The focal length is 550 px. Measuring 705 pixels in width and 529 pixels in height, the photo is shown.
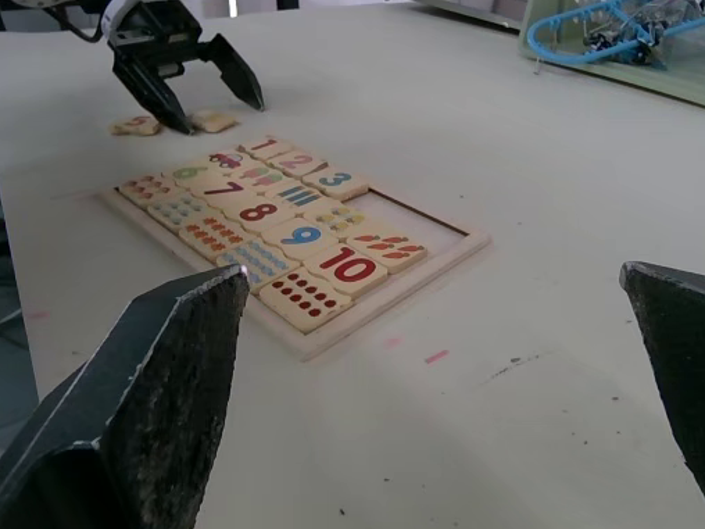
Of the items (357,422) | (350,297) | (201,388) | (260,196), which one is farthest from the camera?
(260,196)

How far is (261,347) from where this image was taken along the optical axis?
0.745 feet

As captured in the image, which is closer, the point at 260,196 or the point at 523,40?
the point at 260,196

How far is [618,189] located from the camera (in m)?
0.330

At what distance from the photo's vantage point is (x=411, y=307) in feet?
0.805

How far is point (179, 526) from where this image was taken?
74mm

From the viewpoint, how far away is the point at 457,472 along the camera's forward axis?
17.6cm

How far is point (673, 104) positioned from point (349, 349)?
1.355ft

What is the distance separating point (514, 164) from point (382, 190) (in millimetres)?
100

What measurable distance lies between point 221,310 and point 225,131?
1.165 ft

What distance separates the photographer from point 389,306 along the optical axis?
0.245 m

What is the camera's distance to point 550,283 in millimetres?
256

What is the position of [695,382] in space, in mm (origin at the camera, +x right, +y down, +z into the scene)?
(51, 18, 78)

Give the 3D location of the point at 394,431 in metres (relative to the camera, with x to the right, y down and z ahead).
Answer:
(0.015, 0.058, 0.191)

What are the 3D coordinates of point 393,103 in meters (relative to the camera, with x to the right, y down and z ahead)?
(0.036, -0.140, 0.464)

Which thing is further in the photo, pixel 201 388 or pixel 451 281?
pixel 451 281

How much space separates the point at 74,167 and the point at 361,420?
0.289 metres

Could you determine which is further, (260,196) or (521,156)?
(521,156)

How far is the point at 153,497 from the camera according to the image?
0.067 metres

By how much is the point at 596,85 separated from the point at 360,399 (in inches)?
17.53

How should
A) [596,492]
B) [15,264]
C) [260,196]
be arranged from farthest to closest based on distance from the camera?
[260,196] → [15,264] → [596,492]

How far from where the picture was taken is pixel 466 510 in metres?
0.165

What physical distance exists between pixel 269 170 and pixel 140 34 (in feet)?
0.575
